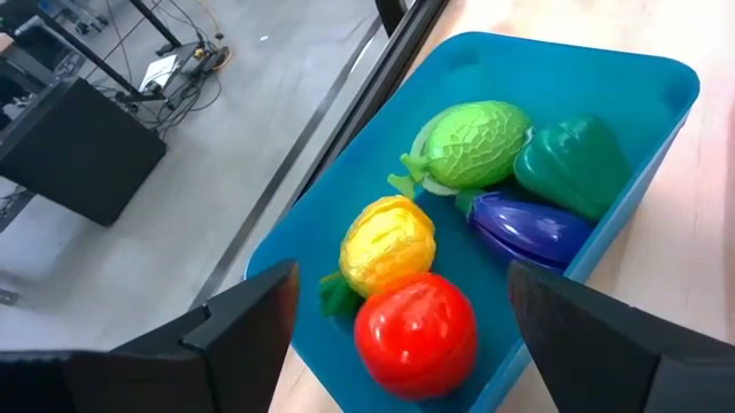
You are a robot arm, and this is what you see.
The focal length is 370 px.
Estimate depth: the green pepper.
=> About 6.9 in from the camera.
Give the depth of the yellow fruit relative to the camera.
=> About 7.4 in from the camera.
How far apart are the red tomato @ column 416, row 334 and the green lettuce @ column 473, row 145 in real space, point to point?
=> Somewhere around 4.1 in.
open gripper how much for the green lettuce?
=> Probably around 1.8 in.
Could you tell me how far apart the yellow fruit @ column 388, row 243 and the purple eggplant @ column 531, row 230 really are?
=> Looks like 2.7 in.
